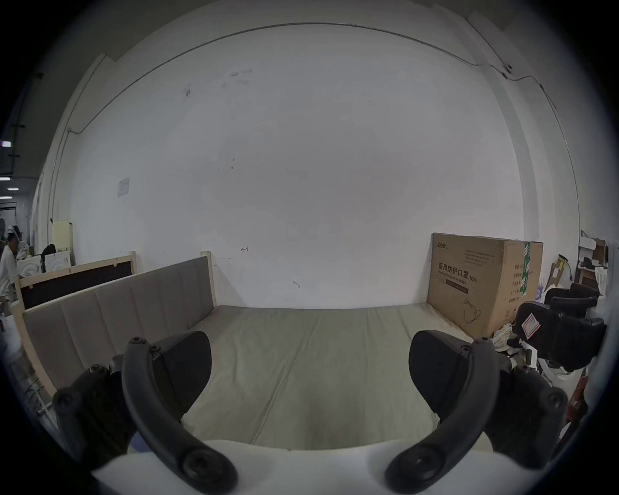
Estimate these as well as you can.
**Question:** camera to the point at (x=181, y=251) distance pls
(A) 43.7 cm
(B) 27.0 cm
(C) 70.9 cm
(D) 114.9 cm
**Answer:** (D) 114.9 cm

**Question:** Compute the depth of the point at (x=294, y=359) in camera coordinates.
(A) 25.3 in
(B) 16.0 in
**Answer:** (A) 25.3 in

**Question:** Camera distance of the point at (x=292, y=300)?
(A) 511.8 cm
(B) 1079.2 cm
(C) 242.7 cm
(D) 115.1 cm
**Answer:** (D) 115.1 cm

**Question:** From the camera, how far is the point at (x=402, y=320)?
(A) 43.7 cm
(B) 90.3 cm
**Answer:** (B) 90.3 cm

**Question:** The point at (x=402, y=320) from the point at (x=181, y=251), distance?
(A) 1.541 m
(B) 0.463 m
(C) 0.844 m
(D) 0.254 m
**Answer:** (A) 1.541 m

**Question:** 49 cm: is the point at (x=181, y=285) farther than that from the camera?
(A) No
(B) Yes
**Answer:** (B) Yes

